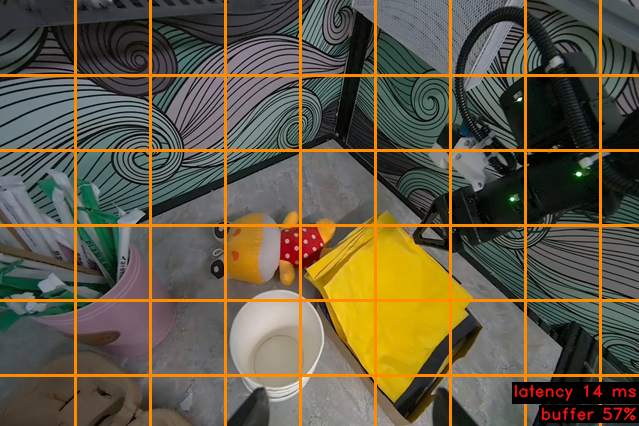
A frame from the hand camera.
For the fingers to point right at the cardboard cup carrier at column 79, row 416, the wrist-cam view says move down.
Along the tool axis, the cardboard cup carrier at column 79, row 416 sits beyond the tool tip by 13.8 centimetres.
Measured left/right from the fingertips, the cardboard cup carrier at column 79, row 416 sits 31.7 centimetres left.
